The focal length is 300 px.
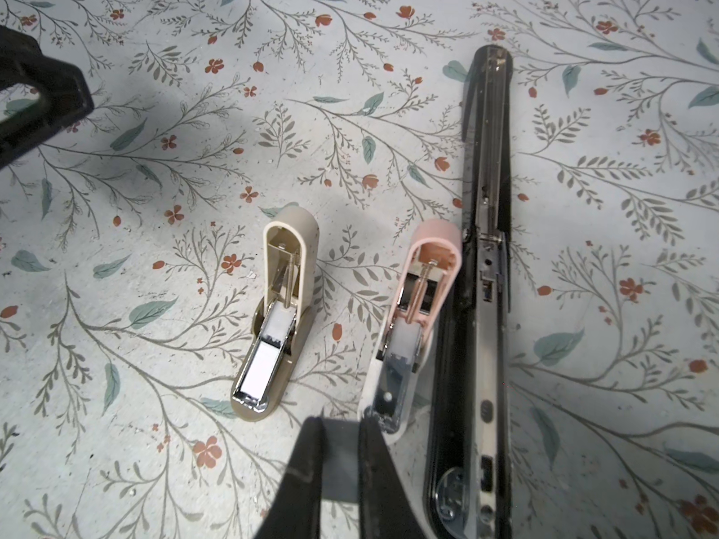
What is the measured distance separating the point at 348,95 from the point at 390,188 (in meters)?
0.088

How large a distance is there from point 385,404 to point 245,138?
20.4cm

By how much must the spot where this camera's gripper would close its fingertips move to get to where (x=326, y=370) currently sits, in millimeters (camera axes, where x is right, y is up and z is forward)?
(-14, -7, 83)

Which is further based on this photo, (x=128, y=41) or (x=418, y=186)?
(x=128, y=41)

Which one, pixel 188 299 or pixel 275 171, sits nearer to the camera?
pixel 188 299

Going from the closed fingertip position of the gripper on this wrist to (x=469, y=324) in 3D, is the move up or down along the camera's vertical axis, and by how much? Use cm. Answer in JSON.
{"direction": "up", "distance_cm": 2.2}

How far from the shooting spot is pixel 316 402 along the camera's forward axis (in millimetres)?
173

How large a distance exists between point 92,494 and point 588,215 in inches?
13.20

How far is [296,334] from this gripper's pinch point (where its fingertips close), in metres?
0.073

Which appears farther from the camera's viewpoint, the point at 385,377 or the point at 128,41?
the point at 128,41

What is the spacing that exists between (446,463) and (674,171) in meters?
0.239

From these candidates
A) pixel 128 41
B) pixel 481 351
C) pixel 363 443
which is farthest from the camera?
pixel 128 41

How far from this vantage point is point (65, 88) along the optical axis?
0.101 m

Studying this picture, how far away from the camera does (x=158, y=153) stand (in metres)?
0.225

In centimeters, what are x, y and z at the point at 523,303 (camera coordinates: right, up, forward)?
(9.9, -1.9, 19.1)

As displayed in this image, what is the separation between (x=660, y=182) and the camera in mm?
217

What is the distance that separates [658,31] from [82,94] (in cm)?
40.0

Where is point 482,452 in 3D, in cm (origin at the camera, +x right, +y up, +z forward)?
(5.4, -7.6, 13.9)

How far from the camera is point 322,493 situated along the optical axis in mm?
88

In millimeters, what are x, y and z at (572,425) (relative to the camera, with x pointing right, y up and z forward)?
(113, -78, 172)

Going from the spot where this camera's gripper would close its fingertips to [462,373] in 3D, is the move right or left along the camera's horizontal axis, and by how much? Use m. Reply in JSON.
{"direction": "right", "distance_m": 0.061}

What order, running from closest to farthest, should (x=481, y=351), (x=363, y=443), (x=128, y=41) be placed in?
(x=363, y=443), (x=481, y=351), (x=128, y=41)

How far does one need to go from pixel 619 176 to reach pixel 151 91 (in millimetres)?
367

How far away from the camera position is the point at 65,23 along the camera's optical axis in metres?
0.271

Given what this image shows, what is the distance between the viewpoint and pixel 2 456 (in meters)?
0.162

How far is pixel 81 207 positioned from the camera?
211 millimetres

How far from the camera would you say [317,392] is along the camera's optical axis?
175 millimetres
